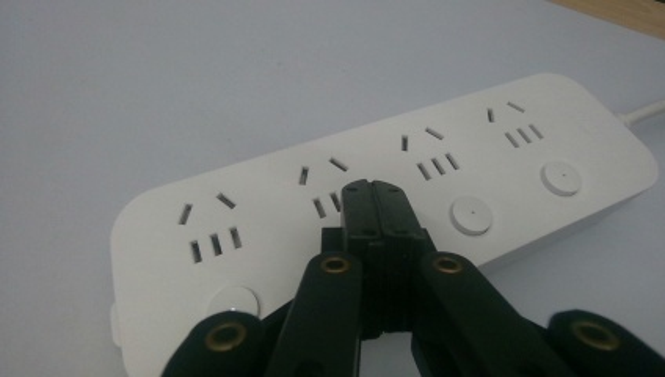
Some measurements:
Prompt: Does the round button at 469,209 have to move left or right to be centred horizontally in the picture?
Response: left

Prompt: Picture the camera frozen in place: which way must the white power strip at 513,161 move to reach the horizontal centre of the image?
Response: left

Prompt: At a 3 centimeters opening, is the round button at 469,209 narrow enough for the gripper fingers?
Response: yes

